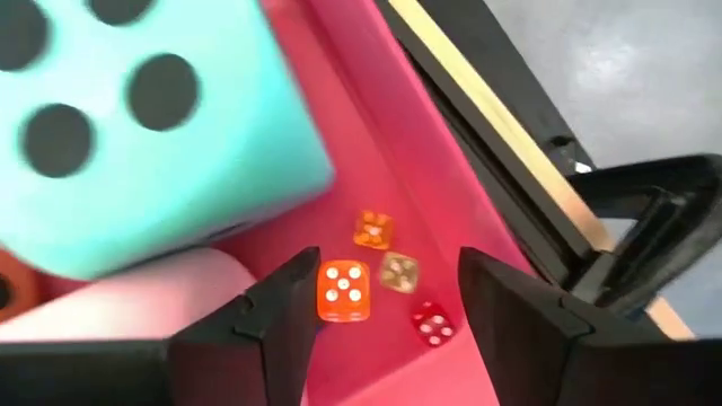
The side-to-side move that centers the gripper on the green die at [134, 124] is 59 mm to the left.
